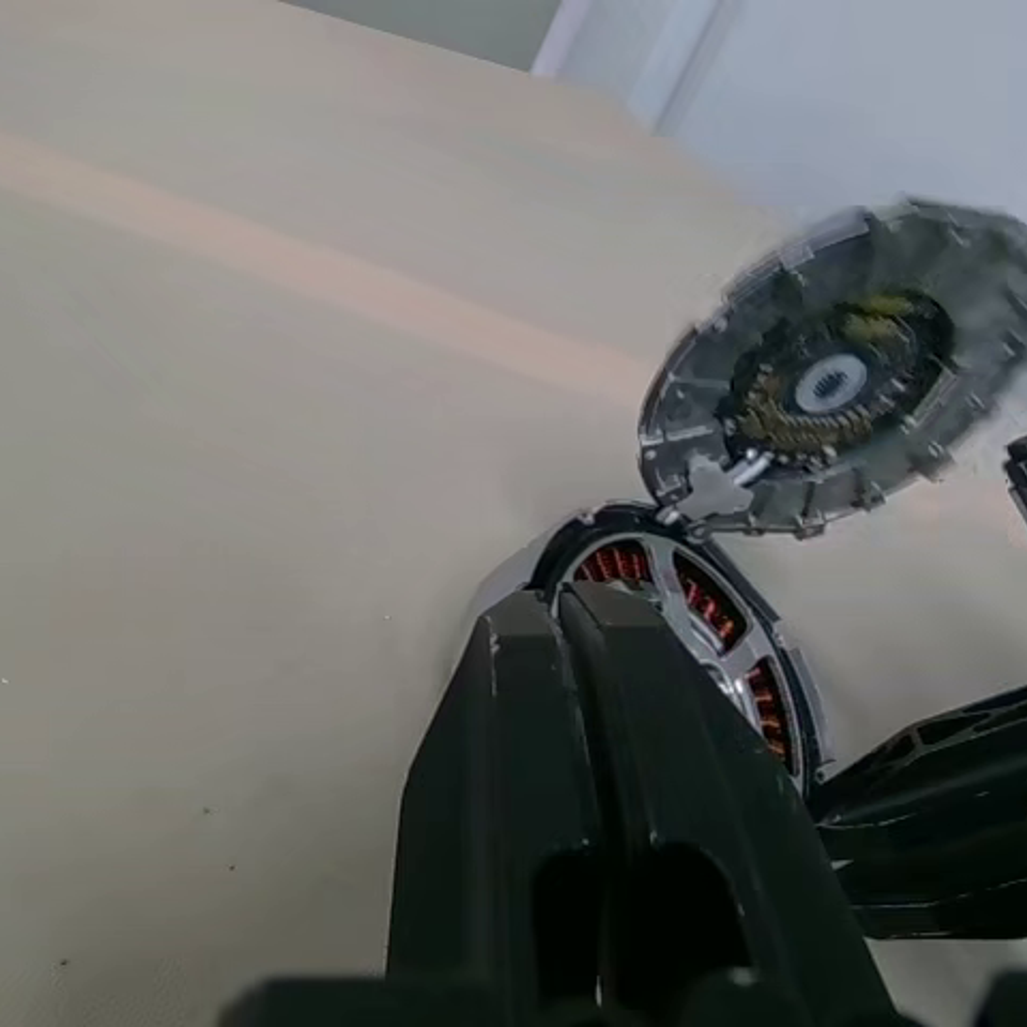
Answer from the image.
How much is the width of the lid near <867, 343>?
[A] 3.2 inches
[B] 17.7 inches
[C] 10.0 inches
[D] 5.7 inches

A

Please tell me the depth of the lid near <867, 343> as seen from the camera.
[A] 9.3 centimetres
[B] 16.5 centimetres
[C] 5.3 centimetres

B

